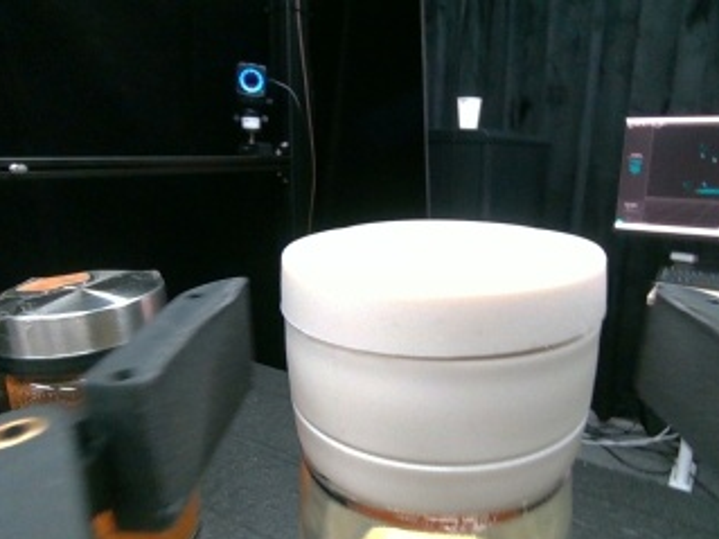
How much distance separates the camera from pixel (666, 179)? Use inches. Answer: 69.5 inches.
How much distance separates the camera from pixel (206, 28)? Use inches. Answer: 44.8 inches.
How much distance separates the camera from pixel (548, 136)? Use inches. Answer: 90.1 inches.
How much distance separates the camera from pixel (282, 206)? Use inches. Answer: 52.0 inches.
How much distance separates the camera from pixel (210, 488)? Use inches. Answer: 8.8 inches.
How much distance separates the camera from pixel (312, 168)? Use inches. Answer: 49.3 inches.
